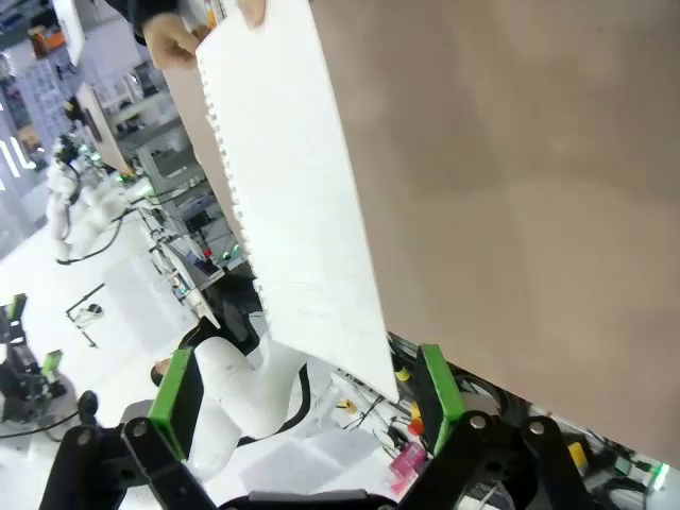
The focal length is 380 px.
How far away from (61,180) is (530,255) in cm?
239.3

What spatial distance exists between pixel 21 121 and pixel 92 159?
3.189 metres

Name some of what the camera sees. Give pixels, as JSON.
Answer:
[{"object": "paper", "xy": [292, 191]}]

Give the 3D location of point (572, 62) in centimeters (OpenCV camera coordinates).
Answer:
(13.8, -12.0, 17.8)

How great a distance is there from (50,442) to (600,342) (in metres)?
0.701

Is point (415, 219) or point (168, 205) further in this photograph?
point (168, 205)

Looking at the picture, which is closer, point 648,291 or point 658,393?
point 648,291

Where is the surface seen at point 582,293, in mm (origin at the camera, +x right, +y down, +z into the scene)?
(194, 24, 267)

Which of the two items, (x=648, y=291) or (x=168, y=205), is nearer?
(x=648, y=291)

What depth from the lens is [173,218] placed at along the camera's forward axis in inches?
86.95

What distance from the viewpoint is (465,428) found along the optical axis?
3.67 inches

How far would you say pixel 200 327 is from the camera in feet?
8.332

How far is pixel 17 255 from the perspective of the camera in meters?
2.359

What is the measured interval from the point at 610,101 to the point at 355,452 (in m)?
0.931

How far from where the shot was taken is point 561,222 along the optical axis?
0.251 m

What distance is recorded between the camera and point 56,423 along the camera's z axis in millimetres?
417

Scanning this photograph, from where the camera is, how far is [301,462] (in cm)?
101.3

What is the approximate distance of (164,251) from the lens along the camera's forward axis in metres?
2.387
